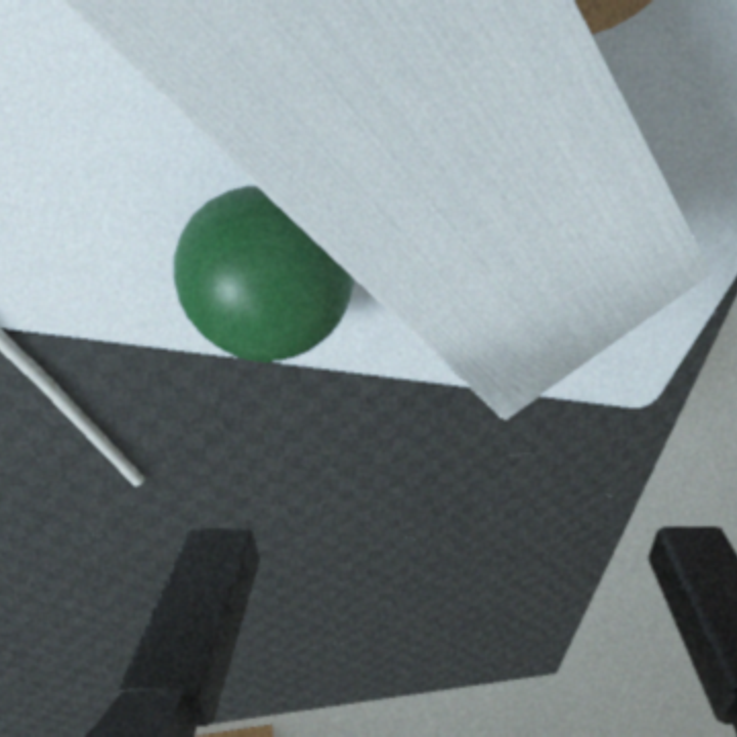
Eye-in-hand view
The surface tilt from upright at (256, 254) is 53 deg.
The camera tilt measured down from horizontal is 54 deg.
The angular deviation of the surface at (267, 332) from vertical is 79 deg.
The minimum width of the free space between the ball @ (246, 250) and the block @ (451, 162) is 1.6 centimetres.
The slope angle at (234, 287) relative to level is 24 deg.
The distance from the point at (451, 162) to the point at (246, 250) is 9.8 centimetres.
